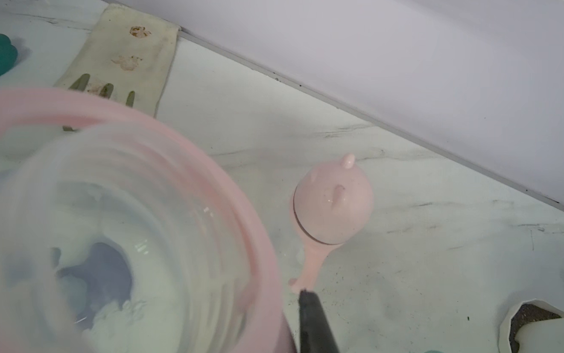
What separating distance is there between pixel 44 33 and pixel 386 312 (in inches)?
25.25

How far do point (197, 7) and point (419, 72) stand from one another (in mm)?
400

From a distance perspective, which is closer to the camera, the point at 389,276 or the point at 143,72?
the point at 389,276

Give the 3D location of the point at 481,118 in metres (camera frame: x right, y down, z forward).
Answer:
(0.351, -0.097, 0.494)

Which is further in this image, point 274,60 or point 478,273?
point 274,60

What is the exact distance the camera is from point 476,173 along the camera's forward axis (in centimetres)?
54.7

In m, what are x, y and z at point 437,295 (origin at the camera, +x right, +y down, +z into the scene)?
(0.219, 0.154, 0.421)

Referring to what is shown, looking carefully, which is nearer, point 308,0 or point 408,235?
point 308,0

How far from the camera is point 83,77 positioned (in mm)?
416

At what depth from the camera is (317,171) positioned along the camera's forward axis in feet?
0.816

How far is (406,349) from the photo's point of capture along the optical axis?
381mm

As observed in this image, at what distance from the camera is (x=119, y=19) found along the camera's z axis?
1.577 ft

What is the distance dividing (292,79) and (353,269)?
0.338m

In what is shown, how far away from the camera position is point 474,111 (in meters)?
0.489

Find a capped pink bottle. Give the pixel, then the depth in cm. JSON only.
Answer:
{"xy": [332, 202], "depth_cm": 23.4}

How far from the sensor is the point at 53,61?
0.426 metres

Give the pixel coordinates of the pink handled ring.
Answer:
(251,234)

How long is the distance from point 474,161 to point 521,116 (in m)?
0.123

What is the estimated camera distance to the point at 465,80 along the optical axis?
17.74 inches
